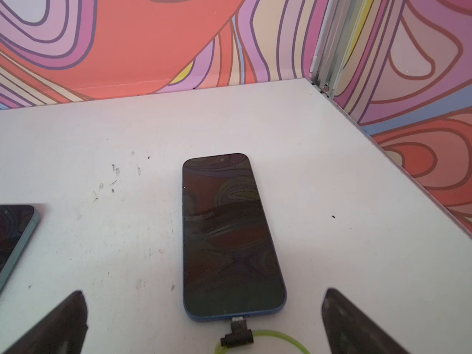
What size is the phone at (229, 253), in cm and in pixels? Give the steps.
Physical span: about 14.6 cm
Edge pixels: (218, 155), (237, 316)
Apparent span = sqrt((237 - 218)^2 + (316 - 155)^2) = 162 px
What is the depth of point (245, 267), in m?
0.179
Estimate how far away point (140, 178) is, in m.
0.258
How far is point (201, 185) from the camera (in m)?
0.238
